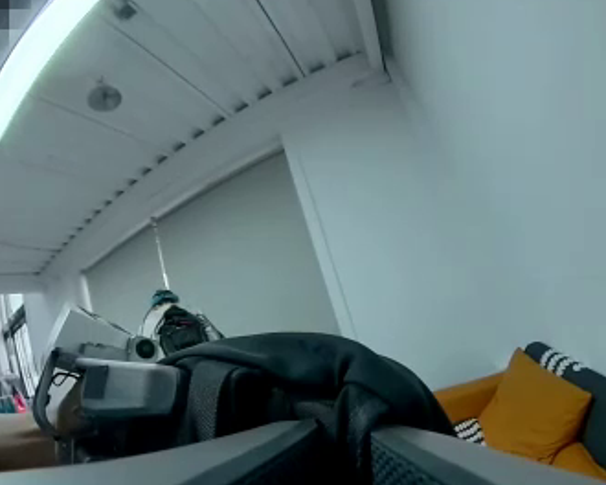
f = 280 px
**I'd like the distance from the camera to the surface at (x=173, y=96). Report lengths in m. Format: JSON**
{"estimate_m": 1.99}

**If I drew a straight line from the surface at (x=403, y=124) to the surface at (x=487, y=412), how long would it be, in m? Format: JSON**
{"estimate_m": 1.85}

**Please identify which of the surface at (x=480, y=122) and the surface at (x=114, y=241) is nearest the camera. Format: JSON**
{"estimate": "surface at (x=480, y=122)"}

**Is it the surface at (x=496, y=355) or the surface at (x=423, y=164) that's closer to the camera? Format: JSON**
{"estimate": "surface at (x=496, y=355)"}

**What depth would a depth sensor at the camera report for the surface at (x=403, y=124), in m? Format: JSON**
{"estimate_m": 1.88}

